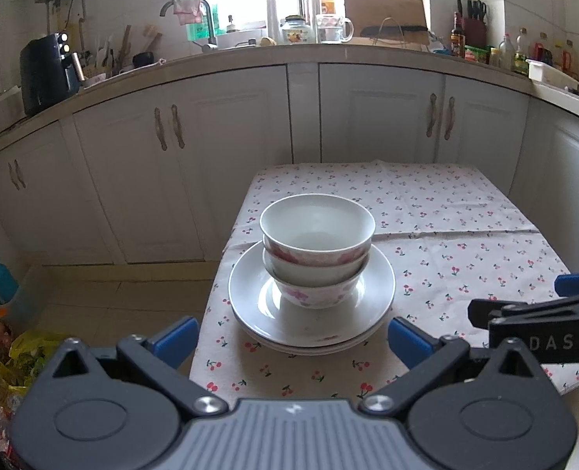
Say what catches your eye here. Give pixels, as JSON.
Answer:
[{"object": "blue bottle", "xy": [0, 281]}, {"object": "yellow bag", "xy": [28, 351]}]

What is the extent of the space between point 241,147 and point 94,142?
53.7 centimetres

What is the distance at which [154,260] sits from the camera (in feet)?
3.700

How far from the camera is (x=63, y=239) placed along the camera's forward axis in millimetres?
1059

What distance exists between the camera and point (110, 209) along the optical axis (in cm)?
97.6

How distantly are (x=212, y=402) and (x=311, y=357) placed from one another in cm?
24.2

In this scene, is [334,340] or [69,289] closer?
[334,340]

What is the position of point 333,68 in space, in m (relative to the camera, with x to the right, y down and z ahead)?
(0.119, -0.465, 0.710)

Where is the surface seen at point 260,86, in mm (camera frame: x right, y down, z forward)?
(-84, -421, 743)

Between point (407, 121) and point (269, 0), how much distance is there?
29.91 inches

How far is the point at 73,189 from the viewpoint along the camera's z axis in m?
0.916

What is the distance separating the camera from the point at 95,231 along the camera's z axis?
1037 mm

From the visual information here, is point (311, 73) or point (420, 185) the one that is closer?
point (420, 185)

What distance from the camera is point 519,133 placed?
2.482 feet

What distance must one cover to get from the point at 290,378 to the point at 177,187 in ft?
2.726

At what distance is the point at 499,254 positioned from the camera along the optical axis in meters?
0.373

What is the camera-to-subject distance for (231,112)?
0.791m

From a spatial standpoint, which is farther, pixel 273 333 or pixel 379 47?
pixel 379 47
